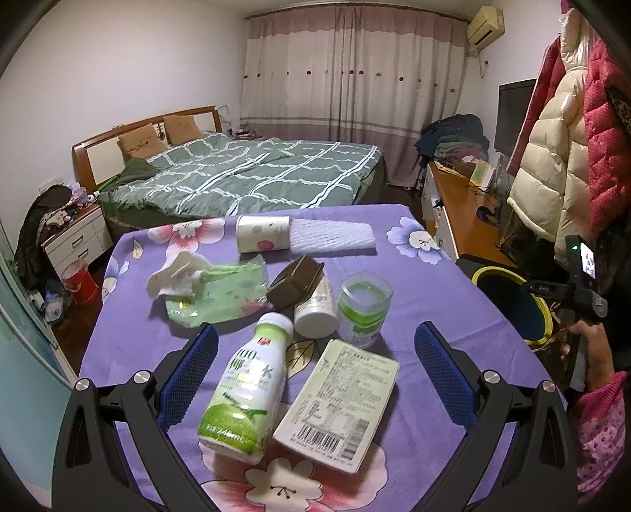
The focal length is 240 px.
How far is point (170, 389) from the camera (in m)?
0.06
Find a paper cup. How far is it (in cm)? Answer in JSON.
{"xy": [257, 233], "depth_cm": 37.5}
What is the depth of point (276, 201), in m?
0.96
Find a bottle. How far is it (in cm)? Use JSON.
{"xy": [237, 422], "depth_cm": 14.0}
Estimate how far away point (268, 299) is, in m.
0.29
